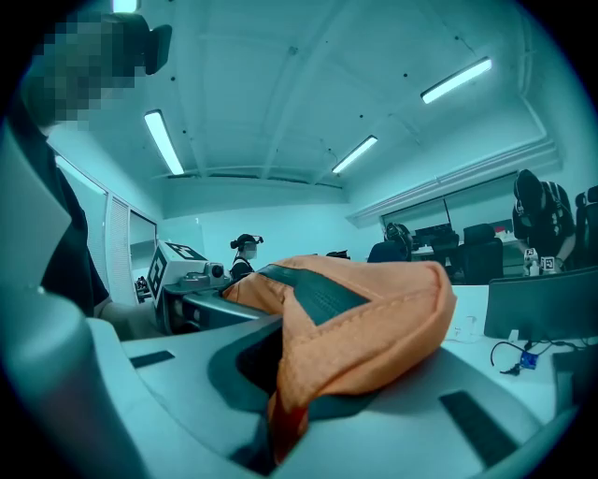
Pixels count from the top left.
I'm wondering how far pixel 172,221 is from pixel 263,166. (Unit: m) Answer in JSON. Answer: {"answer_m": 2.245}
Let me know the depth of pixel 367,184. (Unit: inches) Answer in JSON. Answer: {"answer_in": 142.1}
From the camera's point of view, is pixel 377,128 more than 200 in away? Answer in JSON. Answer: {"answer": false}
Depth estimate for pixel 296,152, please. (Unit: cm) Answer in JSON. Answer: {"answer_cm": 280.4}
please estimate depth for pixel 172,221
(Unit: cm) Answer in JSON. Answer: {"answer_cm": 232.9}
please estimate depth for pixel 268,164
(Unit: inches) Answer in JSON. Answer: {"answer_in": 111.6}
